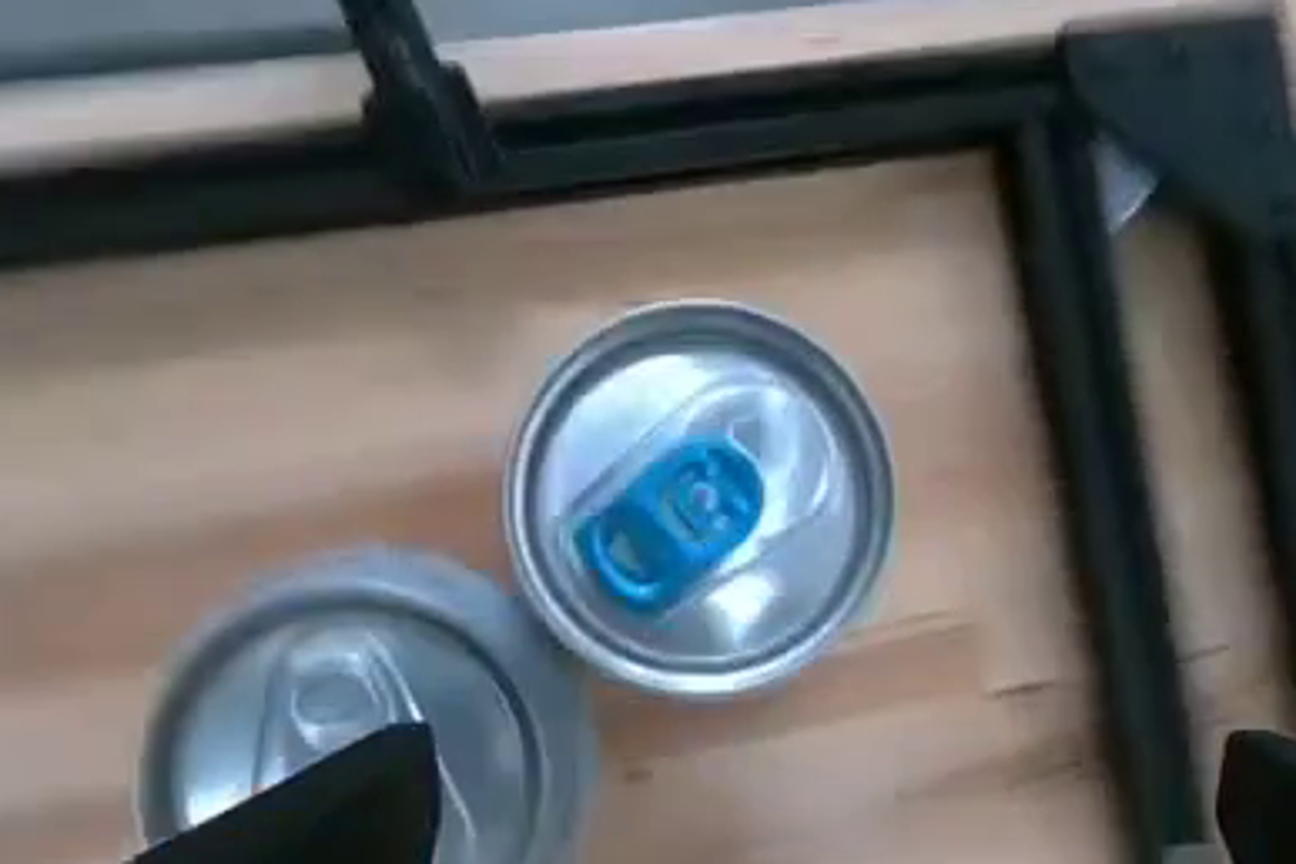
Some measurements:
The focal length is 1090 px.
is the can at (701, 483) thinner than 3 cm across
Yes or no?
no
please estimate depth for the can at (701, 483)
approx. 0.144 m
